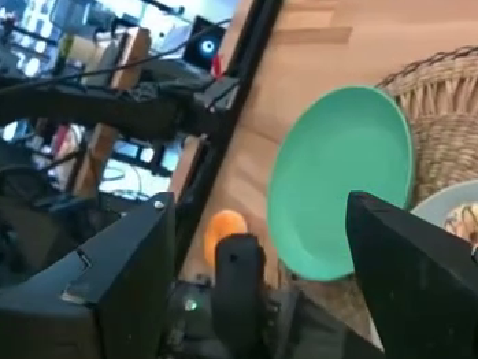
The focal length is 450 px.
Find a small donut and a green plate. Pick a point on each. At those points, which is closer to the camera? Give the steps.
Small donut: pixel (474, 222), depth ≈ 31.4 cm
Green plate: pixel (347, 144), depth ≈ 47.5 cm
Compare the depths: 31.4 < 47.5
Closer: small donut
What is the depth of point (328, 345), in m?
0.30
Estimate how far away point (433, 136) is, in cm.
39.0
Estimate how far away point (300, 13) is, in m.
0.66
